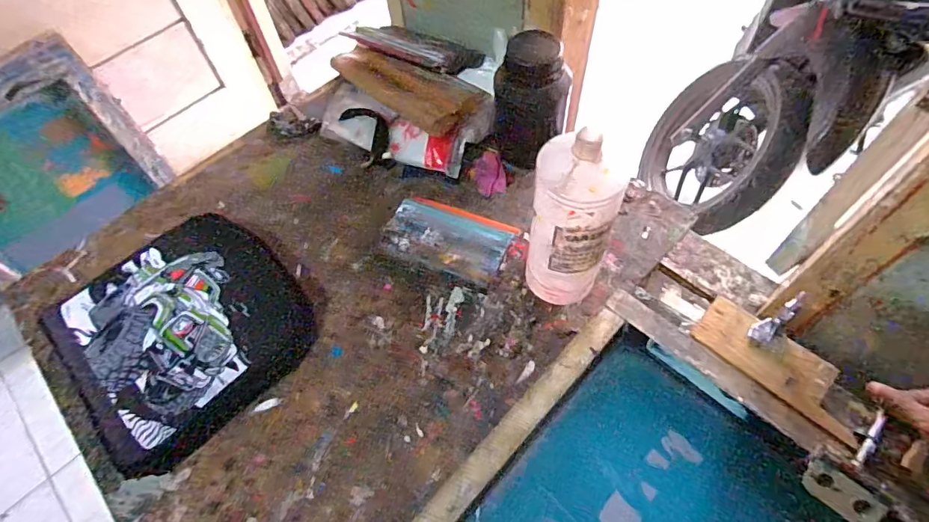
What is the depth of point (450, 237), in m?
0.608
